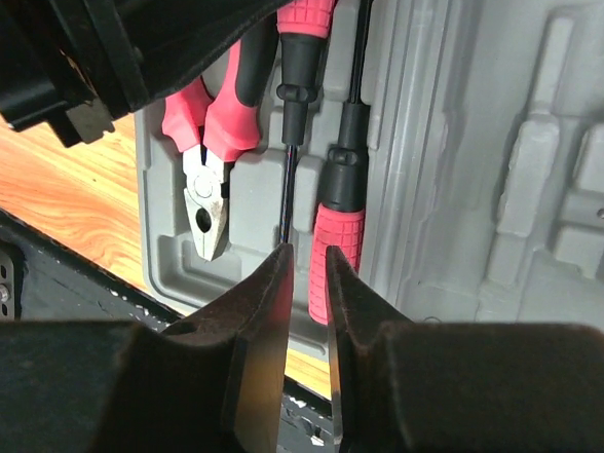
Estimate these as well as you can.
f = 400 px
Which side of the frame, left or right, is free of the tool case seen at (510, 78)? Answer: left
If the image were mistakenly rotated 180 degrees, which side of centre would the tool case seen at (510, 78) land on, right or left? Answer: left
